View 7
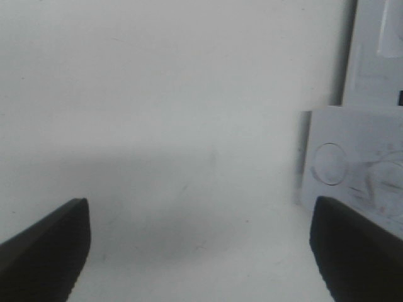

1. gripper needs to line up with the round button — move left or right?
Right
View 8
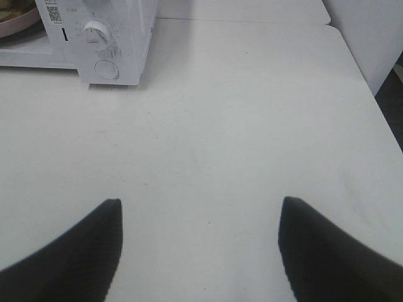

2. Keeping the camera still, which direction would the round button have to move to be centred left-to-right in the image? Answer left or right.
Right
